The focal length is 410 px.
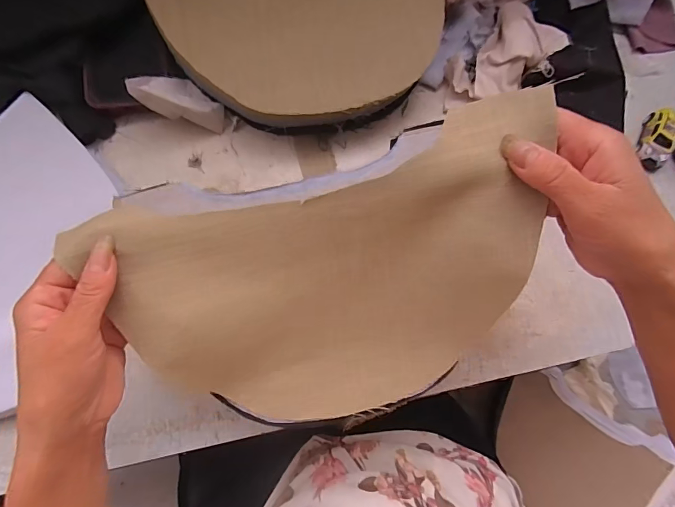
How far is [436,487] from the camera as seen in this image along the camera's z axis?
1.274 ft

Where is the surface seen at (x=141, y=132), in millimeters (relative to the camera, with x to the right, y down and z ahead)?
(-200, -123, 408)

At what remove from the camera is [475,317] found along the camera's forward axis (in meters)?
0.28

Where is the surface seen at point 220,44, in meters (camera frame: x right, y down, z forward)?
(-0.110, -0.196, 0.379)

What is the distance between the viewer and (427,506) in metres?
0.36

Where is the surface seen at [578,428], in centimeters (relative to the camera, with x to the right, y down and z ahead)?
(40.1, 29.1, 68.4)

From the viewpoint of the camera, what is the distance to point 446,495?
0.38m

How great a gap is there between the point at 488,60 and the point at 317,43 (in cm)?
17.9

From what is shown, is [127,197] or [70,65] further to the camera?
[70,65]

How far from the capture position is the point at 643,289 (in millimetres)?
235

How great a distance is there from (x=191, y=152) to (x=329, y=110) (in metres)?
0.15

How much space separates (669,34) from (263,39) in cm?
44.8

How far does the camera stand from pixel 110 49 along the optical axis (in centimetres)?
40.2

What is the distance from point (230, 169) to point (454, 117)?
0.781ft

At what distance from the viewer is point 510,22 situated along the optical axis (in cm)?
42.5

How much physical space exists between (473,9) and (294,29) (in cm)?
19.2

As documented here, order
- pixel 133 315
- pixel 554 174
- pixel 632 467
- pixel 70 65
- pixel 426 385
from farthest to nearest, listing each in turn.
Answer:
pixel 632 467, pixel 70 65, pixel 426 385, pixel 133 315, pixel 554 174

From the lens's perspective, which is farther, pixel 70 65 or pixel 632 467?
pixel 632 467

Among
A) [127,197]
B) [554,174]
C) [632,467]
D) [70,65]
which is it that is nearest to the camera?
[554,174]

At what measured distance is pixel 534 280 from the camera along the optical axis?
391 mm

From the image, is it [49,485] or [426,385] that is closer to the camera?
[49,485]

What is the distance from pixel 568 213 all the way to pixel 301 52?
0.942ft

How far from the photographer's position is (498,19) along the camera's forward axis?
1.405 ft
